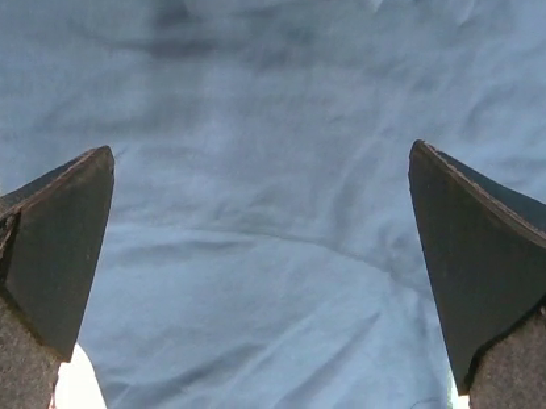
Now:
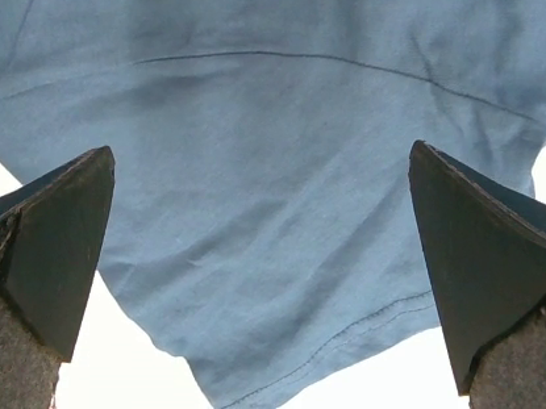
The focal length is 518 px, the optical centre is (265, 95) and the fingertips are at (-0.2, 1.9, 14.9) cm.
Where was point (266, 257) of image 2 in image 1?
[240, 388]
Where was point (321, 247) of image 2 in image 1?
[286, 384]
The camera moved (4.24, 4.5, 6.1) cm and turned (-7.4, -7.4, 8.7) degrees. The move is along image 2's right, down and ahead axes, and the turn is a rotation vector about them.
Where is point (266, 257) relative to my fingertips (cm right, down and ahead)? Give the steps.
In image 1: (240, 388)
Lens distortion: small
With the camera's turn undone = (240, 388) rotated by (7.4, 7.4, -8.7) degrees = (344, 303)
Disparity in x = 344 - 266 = 78 px
Pixels from centre = 344 - 265 = 79 px
Depth = (focal length * move right - pixels from centre * move ahead) / disparity = (518 * 4.24 - 79 * 6.1) / 78 = (2196.32 - 481.9) / 78 = 1714.42 / 78 = 22.0 cm
Right of the camera = (x - centre x) * depth / focal length = (266 - 265) * 22.0 / 518 = 0.0 cm
Down from the camera = (y - centre y) * depth / focal length = (257 - 95) * 22.0 / 518 = 6.9 cm
From the fingertips = (right, down, depth) - fingertips = (0.0, 6.9, 22.0) - (-0.2, 1.9, 14.9) = (0.2, 5.0, 7.1) cm
Between the fingers? no
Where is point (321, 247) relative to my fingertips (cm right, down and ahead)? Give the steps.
In image 1: (286, 384)
Lens distortion: small
With the camera's turn undone = (286, 384) rotated by (7.4, 7.4, -8.7) degrees = (387, 295)
Disparity in x = 387 - 321 = 66 px
Pixels from centre = 387 - 265 = 122 px
Depth = (focal length * move right - pixels from centre * move ahead) / disparity = (518 * 4.24 - 122 * 6.1) / 66 = (2196.32 - 744.2) / 66 = 1452.12 / 66 = 22.0 cm
Right of the camera = (x - centre x) * depth / focal length = (321 - 265) * 22.0 / 518 = 2.4 cm
Down from the camera = (y - centre y) * depth / focal length = (247 - 95) * 22.0 / 518 = 6.5 cm
From the fingertips = (right, down, depth) - fingertips = (2.4, 6.5, 22.0) - (-0.2, 1.9, 14.9) = (2.6, 4.6, 7.1) cm
Between the fingers? no
